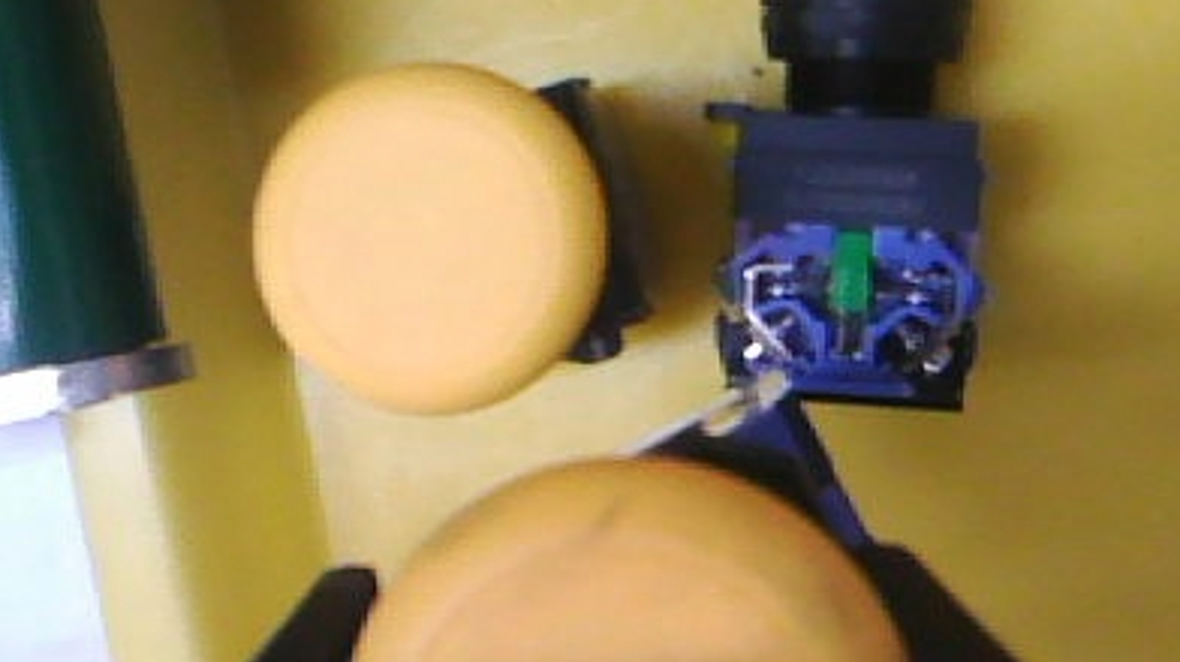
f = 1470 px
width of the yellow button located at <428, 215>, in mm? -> 38 mm
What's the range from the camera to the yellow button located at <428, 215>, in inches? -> 6.1 in
